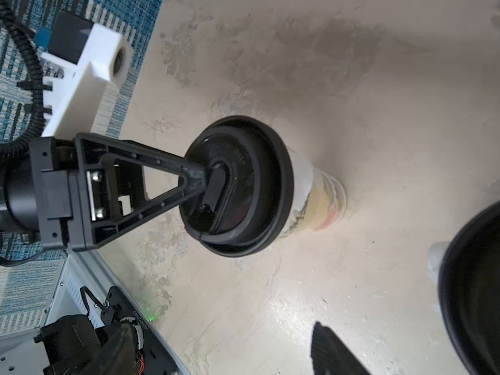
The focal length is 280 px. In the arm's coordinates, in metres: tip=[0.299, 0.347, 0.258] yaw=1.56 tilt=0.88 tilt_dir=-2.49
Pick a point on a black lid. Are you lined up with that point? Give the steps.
Black lid: pixel (234, 216)
Going straight down, the gripper lands at: (368, 280)
Offset right in the image ≈ -0.044 m
Offset up in the image ≈ 0.050 m
Image right, in the arm's axes = (cos(yaw), sin(yaw)) = (cos(1.56), sin(1.56)) = (0.011, 1.000)
Image up, in the arm's axes = (-sin(yaw), cos(yaw)) = (-1.000, 0.011)
Move = offset right * image right + offset up * image up = -0.044 * (0.011, 1.000) + 0.050 * (-1.000, 0.011) = (-0.050, -0.043) m
New position = tip + move = (0.299, 0.347) + (-0.050, -0.043) = (0.249, 0.304) m
Distance to move = sqrt((-0.050)^2 + (-0.043)^2) = 0.066 m
Lined up (within 0.02 m)? 0.066 >= 0.02, so no
